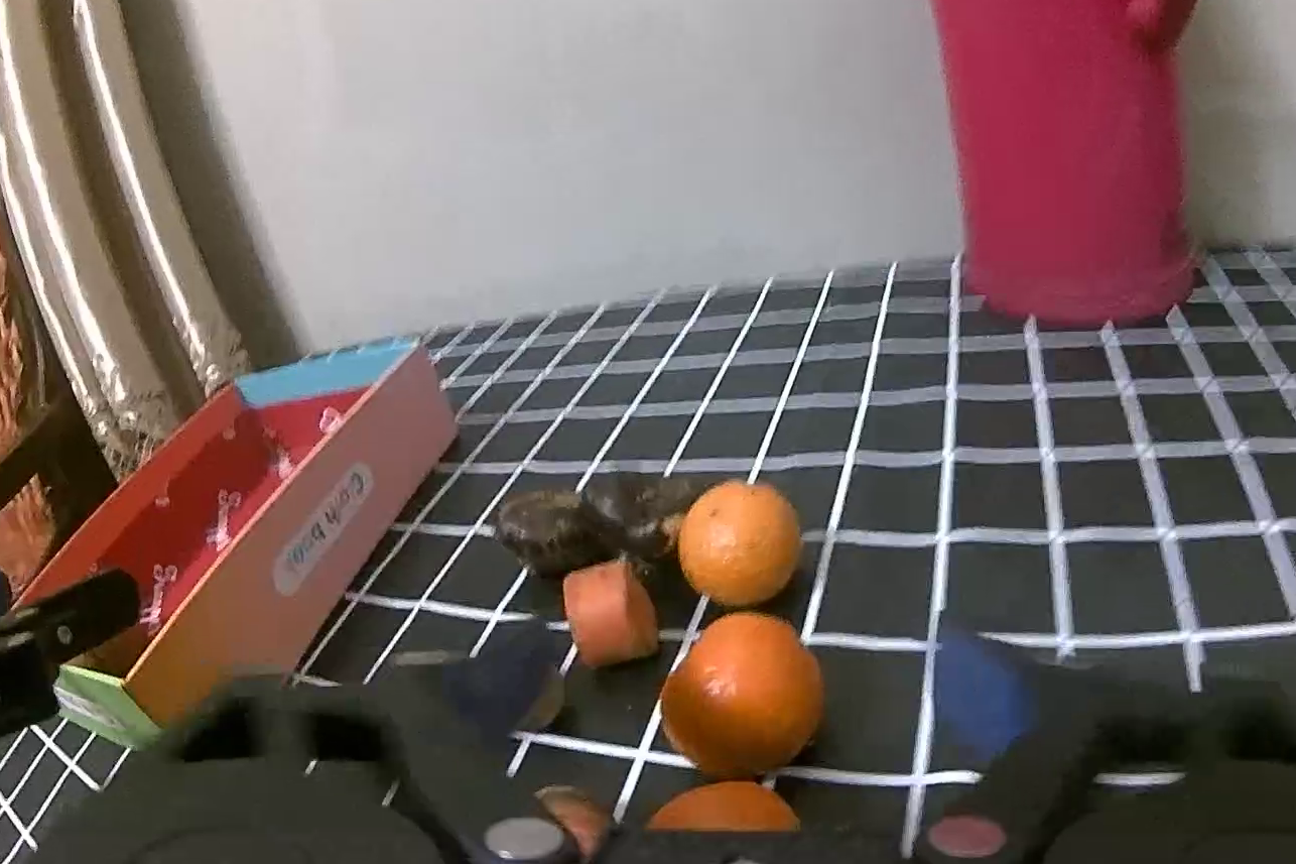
- How much jaw opening does the orange at pixel (740, 705) require?
- 3.7 cm
- The orange at pixel (740, 705) — depth?
- 16.7 cm
- I'd like the distance from the camera to the box.
- 25.2 cm
- How far is the box at pixel (280, 491) to the orange at pixel (740, 705)?
- 20.5 cm
